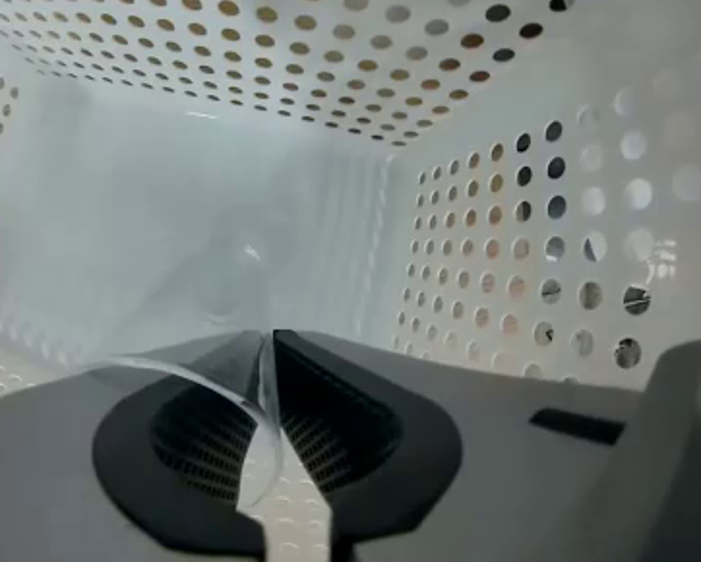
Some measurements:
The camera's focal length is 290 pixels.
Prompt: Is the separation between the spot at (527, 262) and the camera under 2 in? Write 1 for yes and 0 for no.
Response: 0

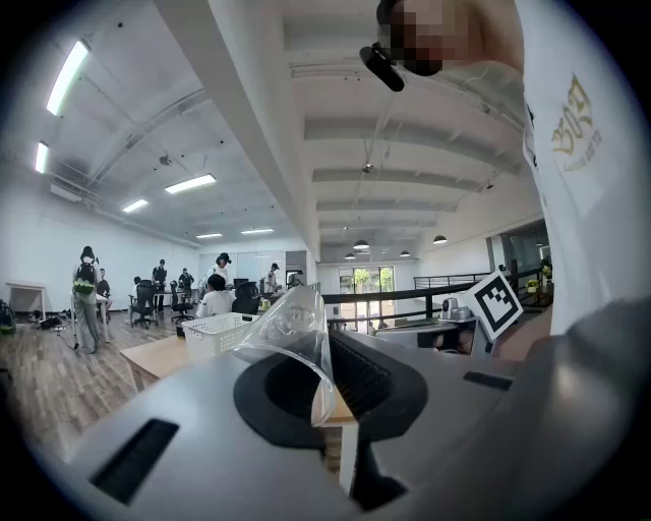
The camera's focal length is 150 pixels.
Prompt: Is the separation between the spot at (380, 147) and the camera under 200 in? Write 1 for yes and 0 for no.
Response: 1

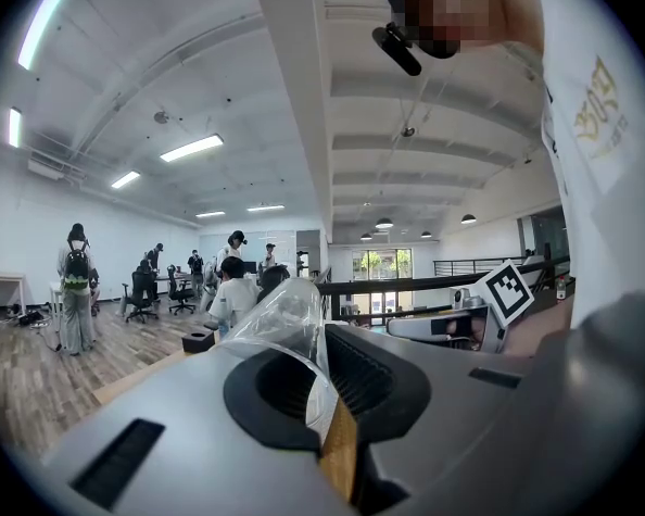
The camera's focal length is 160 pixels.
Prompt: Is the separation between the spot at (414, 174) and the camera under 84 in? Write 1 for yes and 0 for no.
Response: 0

